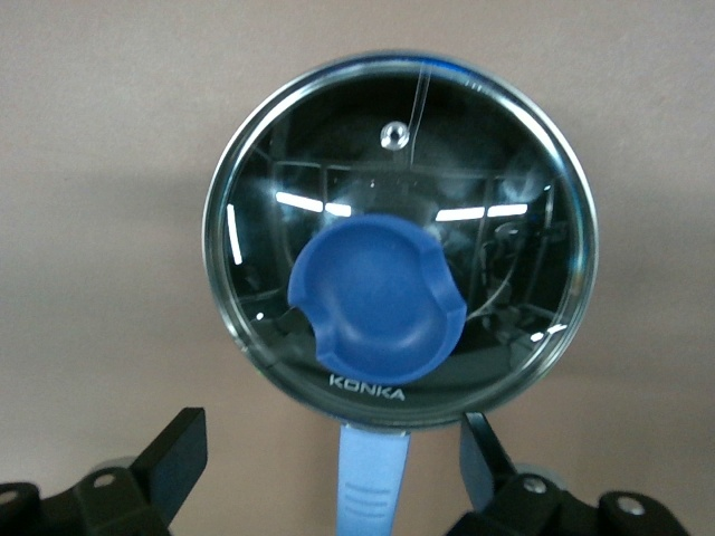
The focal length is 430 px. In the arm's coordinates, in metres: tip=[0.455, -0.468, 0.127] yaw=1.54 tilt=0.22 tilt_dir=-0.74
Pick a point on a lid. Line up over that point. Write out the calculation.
Lid: pixel (418, 140)
Spot straight below the gripper: (351, 382)
Error right in the image ≈ 0.030 m
Error up in the image ≈ 0.109 m
Image right, in the arm's axes = (cos(yaw), sin(yaw)) = (cos(1.54), sin(1.54)) = (0.031, 1.000)
Image up, in the arm's axes = (-sin(yaw), cos(yaw)) = (-1.000, 0.031)
Move = error right × image right + error up × image up = 0.030 × (0.031, 1.000) + 0.109 × (-1.000, 0.031) = (-0.108, 0.033) m
Target = tip + move = (0.455, -0.468) + (-0.108, 0.033) = (0.347, -0.435) m
Distance to move = √((-0.108)² + 0.033²) = 0.113 m
Lined up to begin with (within 0.02 m)? 0.113 ≥ 0.02, so no
